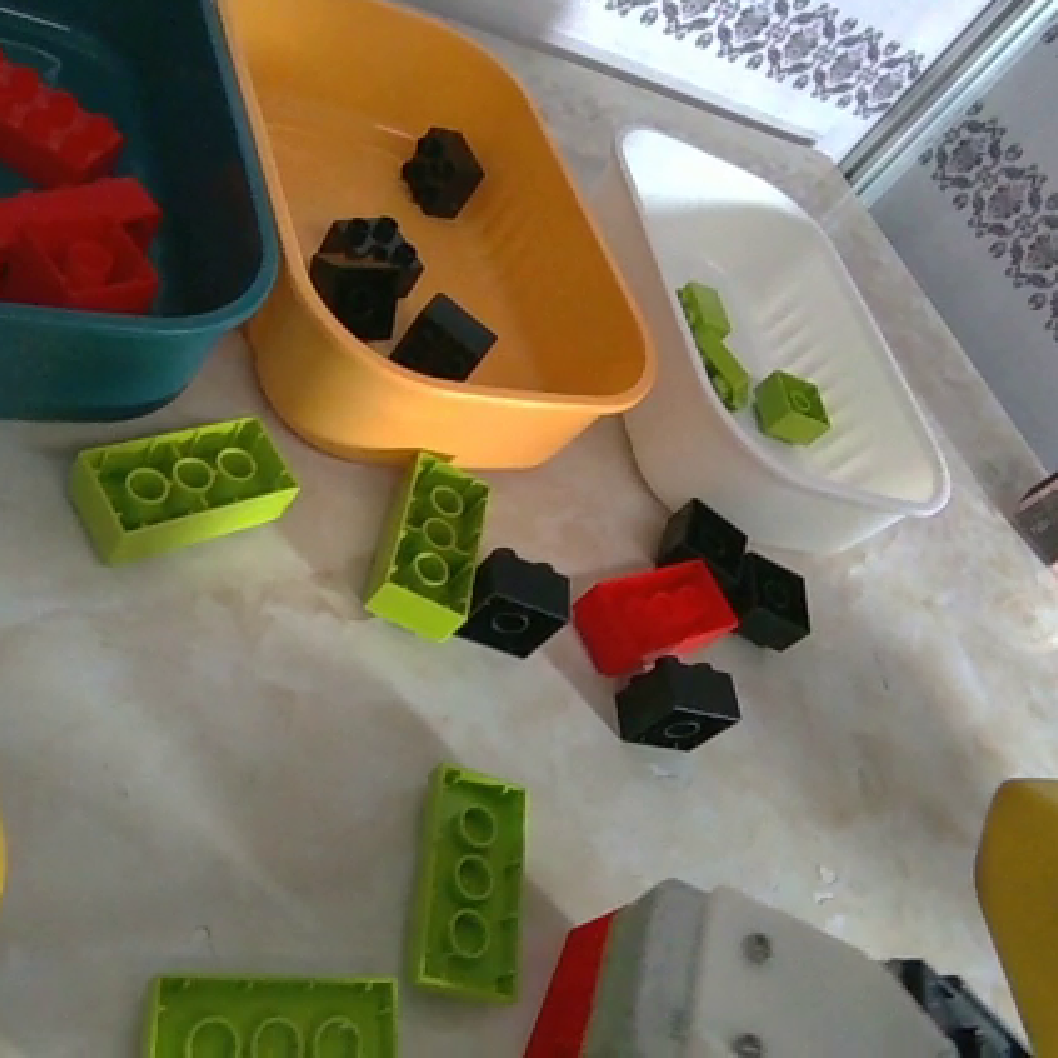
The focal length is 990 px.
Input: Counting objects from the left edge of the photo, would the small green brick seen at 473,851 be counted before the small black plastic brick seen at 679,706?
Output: Yes
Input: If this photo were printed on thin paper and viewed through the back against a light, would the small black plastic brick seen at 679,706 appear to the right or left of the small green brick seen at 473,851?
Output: Left
